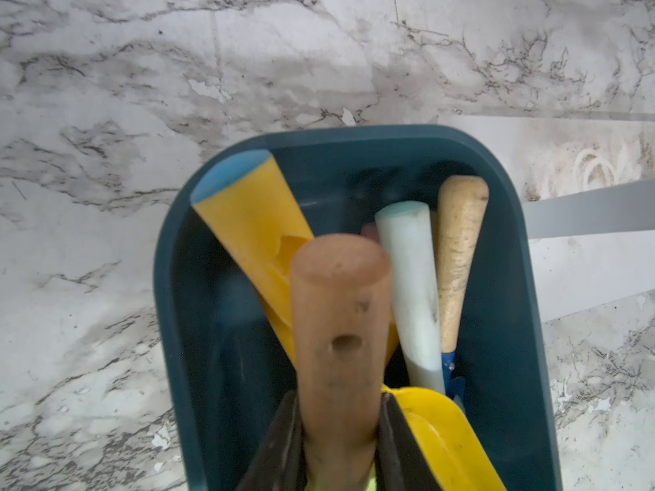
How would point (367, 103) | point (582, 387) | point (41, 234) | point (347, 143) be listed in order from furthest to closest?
point (582, 387) → point (367, 103) → point (41, 234) → point (347, 143)

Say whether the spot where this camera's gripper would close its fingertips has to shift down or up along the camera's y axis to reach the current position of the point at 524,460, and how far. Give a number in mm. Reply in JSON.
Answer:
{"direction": "down", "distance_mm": 62}

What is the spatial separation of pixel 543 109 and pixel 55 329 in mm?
362

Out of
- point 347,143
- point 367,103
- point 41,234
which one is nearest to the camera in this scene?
point 347,143

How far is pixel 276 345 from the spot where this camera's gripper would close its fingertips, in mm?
72

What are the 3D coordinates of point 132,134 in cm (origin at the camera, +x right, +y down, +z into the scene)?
(-10.0, -5.3, 14.5)

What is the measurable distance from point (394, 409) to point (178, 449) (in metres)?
0.133

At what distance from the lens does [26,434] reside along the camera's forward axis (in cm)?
12.9

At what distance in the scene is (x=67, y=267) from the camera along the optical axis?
136 millimetres

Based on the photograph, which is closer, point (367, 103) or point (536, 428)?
point (536, 428)

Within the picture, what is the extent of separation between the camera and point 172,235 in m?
0.091

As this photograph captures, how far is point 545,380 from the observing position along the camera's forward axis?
13.6 centimetres

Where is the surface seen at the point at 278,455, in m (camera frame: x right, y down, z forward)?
(-0.012, 0.046, 0.064)

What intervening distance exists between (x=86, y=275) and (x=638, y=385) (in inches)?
18.55

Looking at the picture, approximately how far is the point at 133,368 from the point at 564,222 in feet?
0.872

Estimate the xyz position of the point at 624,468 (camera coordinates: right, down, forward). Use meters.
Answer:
(0.295, 0.207, 0.259)

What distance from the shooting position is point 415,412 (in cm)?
13.8

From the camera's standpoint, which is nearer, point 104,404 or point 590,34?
point 104,404

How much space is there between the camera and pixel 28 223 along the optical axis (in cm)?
13.2

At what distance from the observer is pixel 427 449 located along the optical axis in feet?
0.450

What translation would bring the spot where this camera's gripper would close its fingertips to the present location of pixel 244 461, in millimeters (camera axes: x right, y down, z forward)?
(-46, 54, 49)

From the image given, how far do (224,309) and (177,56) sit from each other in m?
0.130

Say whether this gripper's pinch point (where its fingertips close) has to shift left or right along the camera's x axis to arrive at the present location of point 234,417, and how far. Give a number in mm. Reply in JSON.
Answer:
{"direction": "left", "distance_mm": 50}

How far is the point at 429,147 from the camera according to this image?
12.7 centimetres

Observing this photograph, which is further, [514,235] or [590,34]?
[590,34]

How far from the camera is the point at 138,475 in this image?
0.462 ft
